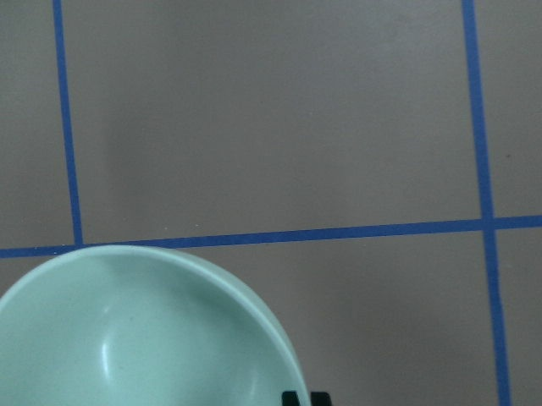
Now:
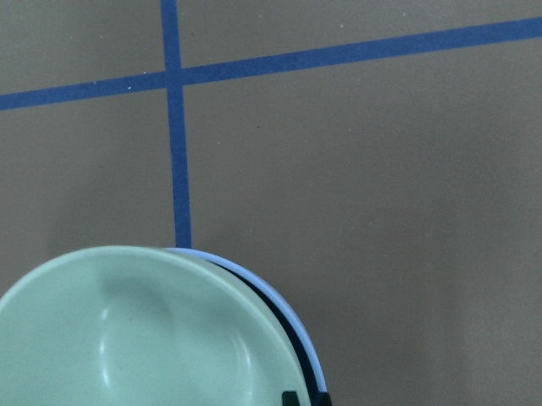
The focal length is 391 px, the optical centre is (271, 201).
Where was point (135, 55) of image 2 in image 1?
[57, 234]
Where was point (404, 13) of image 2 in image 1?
[196, 224]
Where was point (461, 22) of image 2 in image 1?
[224, 231]
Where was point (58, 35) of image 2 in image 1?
[14, 218]
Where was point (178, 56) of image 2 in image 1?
[80, 236]
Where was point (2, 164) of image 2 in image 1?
out of view
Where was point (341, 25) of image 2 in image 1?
[165, 227]
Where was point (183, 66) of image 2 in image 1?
[83, 242]
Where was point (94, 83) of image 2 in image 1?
[35, 248]
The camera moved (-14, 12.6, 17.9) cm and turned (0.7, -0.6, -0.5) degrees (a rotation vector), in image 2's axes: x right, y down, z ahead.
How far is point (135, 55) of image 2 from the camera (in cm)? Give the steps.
Match in image 1: (57, 234)
Lens distortion: small
With the camera's turn undone = (57, 234) rotated by (-0.7, 0.6, 0.5) degrees = (62, 237)
Parallax in y = 237 - 55 = 182 px
Pixels from centre = 237 - 201 = 36 px
Depth = (focal length * move down - pixels from centre * move ahead) / parallax = (391 * 12.6 - 36 * 17.9) / 182 = (4926.6 - 644.4) / 182 = 4282.2 / 182 = 23.5 cm
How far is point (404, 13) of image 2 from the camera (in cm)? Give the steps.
Match in image 1: (196, 224)
Lens distortion: small
With the camera's turn undone = (196, 224) rotated by (-0.7, 0.6, 0.5) degrees = (200, 228)
Parallax in y = 228 - 13 = 215 px
Pixels from centre = 228 - 201 = 27 px
Depth = (focal length * move down - pixels from centre * move ahead) / parallax = (391 * 12.6 - 27 * 17.9) / 215 = (4926.6 - 483.3) / 215 = 4443.3 / 215 = 20.7 cm
